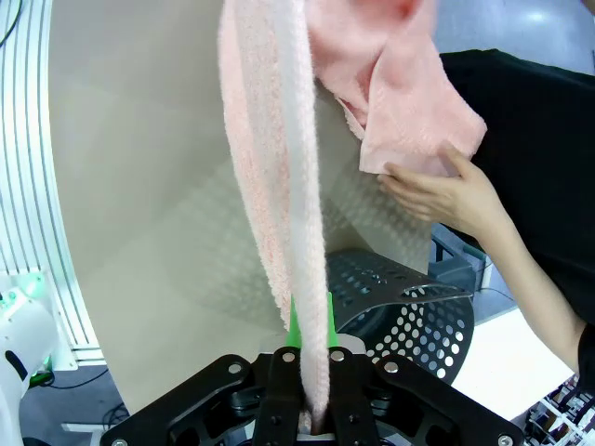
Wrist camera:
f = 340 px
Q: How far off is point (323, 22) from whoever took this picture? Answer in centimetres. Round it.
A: Roughly 38 cm.
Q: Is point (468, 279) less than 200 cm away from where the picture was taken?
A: Yes.
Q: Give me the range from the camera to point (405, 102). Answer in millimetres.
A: Roughly 460 mm.
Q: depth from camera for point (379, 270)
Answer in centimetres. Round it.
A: Roughly 41 cm.
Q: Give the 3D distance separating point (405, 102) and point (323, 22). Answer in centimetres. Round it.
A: Roughly 17 cm.
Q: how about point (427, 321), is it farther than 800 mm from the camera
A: No.
